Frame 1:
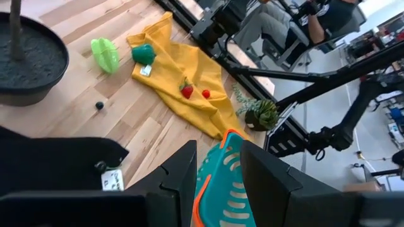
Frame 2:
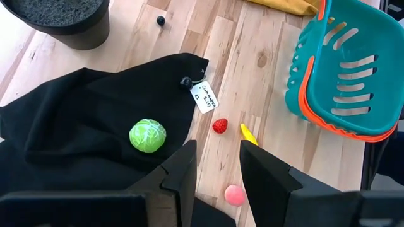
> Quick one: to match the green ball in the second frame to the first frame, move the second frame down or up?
Up
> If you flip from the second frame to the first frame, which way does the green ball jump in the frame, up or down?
Up
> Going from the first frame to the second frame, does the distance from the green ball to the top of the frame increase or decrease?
Increase
